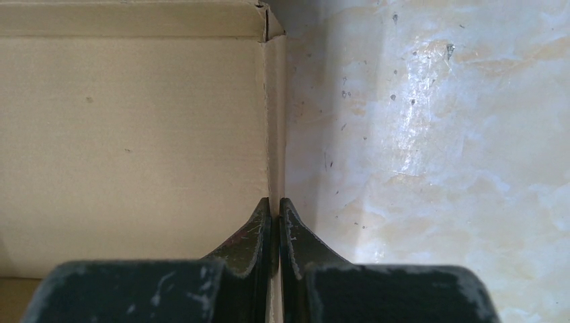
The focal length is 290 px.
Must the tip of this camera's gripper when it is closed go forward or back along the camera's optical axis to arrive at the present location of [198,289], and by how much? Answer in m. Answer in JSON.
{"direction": "back", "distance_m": 0.117}

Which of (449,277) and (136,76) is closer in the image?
(449,277)

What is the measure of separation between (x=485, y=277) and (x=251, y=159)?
0.164 metres

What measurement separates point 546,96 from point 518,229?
0.247 ft

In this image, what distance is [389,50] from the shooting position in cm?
14.1

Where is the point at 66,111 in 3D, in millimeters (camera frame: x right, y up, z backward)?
(-134, 32, -176)

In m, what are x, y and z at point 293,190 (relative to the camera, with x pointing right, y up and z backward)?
(0.005, -0.017, -0.183)

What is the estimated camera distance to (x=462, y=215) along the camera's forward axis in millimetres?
168

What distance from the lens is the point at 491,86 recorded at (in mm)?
138

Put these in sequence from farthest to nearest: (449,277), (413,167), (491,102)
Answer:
(413,167), (491,102), (449,277)

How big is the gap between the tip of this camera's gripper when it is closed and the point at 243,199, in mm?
45

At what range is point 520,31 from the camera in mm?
127

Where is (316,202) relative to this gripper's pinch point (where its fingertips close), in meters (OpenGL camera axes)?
(0.023, -0.004, -0.034)

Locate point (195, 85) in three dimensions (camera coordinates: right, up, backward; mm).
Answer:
(-51, 44, -163)

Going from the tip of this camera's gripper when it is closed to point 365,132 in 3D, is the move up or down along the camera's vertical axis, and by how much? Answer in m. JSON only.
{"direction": "up", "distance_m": 0.037}

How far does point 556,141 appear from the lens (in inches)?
5.59

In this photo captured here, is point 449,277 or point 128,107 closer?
point 449,277

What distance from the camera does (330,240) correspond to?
0.193 metres

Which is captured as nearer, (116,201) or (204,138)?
(204,138)

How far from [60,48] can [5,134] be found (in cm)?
7.3

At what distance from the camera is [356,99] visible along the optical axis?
0.503ft

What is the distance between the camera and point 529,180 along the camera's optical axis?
0.152m

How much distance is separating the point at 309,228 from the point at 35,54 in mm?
193

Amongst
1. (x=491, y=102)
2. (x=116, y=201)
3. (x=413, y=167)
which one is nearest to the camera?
(x=491, y=102)

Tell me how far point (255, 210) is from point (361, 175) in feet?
0.247

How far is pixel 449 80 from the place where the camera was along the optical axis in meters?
0.141

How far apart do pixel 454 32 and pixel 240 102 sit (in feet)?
0.365
